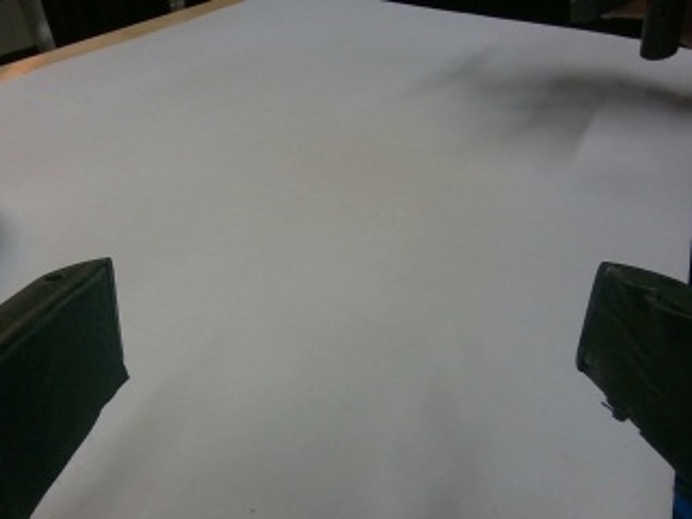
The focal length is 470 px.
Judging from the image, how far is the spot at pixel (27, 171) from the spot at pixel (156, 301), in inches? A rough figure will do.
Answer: roughly 6 in
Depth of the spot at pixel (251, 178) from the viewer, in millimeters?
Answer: roughly 280 mm
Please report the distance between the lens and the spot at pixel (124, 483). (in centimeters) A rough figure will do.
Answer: roughly 14 cm
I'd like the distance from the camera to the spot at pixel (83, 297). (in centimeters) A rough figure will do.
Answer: roughly 8 cm
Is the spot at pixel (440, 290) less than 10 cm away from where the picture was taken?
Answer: no
